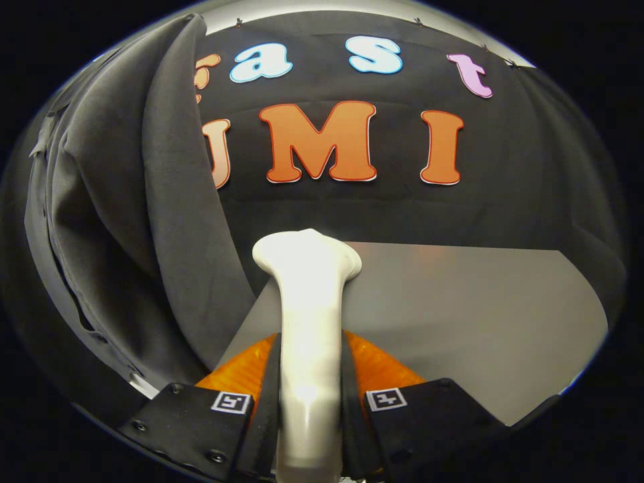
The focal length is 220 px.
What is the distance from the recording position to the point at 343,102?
571 mm

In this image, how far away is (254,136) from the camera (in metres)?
0.633

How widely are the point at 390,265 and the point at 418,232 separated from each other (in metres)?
0.597

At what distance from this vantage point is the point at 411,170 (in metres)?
0.679

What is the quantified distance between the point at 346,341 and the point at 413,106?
80.1cm

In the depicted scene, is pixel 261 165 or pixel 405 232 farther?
pixel 405 232

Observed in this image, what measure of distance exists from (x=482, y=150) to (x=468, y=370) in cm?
86.7

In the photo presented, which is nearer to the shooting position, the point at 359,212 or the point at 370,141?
the point at 370,141

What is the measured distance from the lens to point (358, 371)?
0.294 ft

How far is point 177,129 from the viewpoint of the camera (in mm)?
98

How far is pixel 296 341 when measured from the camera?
0.355ft

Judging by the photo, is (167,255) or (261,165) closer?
(167,255)

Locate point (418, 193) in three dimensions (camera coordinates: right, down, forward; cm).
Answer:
(34.6, -19.8, 71.5)

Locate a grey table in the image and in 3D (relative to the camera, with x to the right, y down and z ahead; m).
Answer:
[466,322], at (0.142, 0.087, 0.166)

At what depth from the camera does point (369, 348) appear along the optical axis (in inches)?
4.51

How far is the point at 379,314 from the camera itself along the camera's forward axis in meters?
0.189

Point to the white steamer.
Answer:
(308,315)

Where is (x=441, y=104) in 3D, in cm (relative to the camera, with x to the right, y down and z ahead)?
(43.2, -56.0, 54.1)

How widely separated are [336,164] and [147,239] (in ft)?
2.171

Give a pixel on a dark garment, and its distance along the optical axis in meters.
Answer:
(137, 221), 0.094 meters
